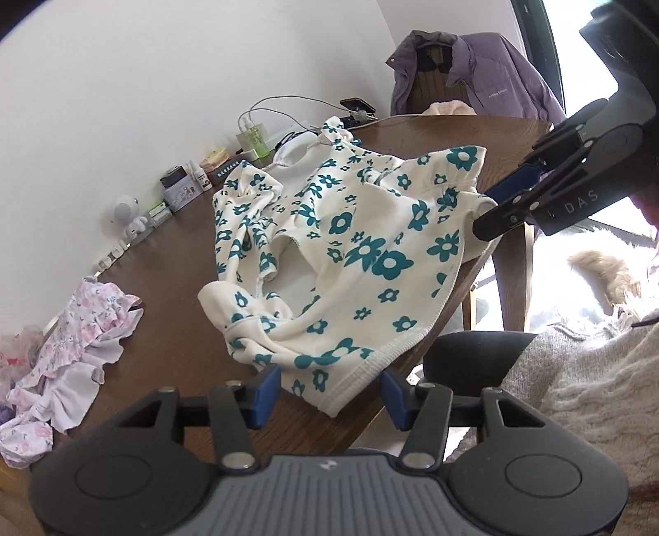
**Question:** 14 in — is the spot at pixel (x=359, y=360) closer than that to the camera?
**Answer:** yes

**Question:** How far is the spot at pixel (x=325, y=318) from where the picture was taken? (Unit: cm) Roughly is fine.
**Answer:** 21

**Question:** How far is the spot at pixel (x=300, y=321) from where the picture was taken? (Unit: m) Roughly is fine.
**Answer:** 0.21

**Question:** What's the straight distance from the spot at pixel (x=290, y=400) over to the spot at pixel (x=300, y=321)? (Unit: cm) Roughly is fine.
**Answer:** 5

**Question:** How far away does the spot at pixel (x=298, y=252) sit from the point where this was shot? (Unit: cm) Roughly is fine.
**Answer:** 29

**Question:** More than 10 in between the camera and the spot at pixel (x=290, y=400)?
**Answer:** no

